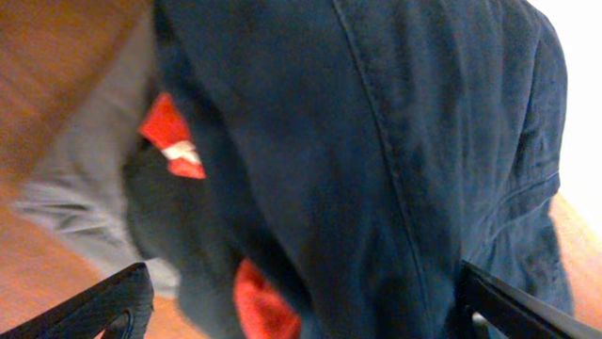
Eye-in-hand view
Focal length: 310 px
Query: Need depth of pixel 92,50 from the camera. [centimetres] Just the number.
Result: 20.9
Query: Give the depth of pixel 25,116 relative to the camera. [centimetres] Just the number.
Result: 19.3
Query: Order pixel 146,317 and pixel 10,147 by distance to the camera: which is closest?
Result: pixel 146,317
